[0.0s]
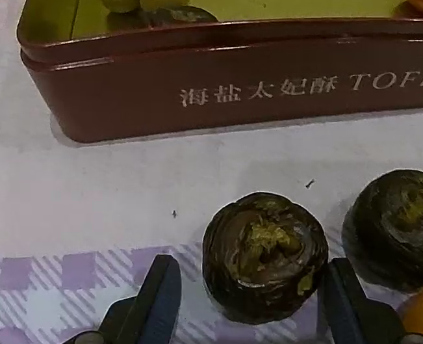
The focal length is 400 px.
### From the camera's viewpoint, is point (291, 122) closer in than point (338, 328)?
No

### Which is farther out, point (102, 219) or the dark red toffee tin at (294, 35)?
Point (102, 219)

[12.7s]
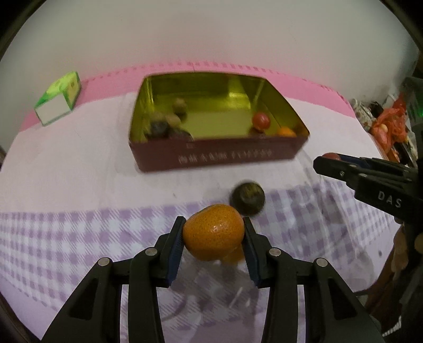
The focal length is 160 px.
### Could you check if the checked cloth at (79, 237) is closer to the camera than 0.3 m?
Yes

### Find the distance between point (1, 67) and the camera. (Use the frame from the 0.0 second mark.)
0.178 m

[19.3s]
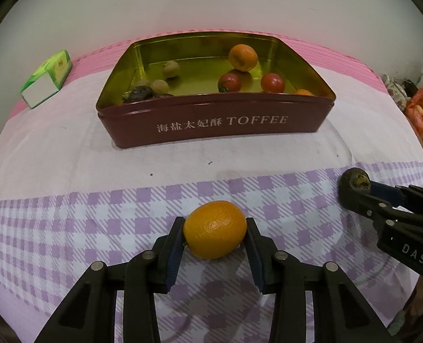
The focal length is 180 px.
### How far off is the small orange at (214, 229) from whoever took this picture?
0.096 m

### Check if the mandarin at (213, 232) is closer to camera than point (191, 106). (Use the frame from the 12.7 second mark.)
Yes

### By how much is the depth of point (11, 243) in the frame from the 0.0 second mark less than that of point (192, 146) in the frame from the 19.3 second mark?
0.025 m

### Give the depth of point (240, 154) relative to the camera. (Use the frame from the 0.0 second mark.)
0.150 m

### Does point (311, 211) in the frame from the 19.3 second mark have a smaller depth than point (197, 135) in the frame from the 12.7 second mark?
Yes

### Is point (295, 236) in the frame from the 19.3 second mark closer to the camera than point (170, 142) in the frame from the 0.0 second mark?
Yes

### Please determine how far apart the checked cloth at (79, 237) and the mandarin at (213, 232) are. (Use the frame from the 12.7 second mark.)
0.169 m

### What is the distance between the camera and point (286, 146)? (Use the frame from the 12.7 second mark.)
0.208 m

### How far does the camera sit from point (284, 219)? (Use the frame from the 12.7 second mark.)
0.185 m

